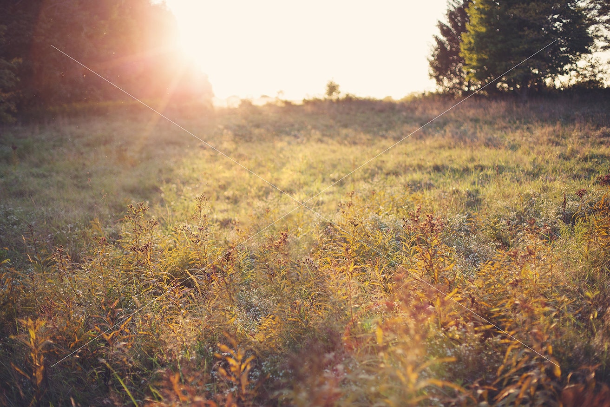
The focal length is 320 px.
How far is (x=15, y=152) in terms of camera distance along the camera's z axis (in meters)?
10.9

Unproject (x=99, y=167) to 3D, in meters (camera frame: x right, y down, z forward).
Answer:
(-6.39, -1.12, 10.06)

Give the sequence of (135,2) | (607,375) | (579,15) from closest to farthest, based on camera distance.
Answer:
(607,375)
(579,15)
(135,2)

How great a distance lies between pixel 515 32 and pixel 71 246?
750 inches

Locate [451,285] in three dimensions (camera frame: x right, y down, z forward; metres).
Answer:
(1.40, 0.78, 3.09)

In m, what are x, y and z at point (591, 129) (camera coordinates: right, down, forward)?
(8.59, -2.22, 9.72)

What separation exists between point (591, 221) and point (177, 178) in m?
9.13

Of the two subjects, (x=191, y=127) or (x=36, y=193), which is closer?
(x=36, y=193)

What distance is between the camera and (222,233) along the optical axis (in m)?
5.32

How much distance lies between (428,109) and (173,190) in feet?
53.1

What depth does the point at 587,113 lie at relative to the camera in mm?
11766

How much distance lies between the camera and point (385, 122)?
703 inches

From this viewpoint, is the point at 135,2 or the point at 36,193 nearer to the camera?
the point at 36,193

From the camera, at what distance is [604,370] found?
210cm

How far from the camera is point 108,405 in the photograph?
2465 mm

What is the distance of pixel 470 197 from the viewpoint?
6004 millimetres

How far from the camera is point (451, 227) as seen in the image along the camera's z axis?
187 inches

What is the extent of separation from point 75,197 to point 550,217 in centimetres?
912

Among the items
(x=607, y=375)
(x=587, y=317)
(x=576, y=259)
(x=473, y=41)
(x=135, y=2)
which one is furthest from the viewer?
(x=135, y=2)

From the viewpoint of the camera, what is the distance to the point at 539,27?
46.3ft

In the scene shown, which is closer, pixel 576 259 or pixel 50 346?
pixel 50 346

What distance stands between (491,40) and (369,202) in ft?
49.0

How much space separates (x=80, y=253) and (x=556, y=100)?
18.7m
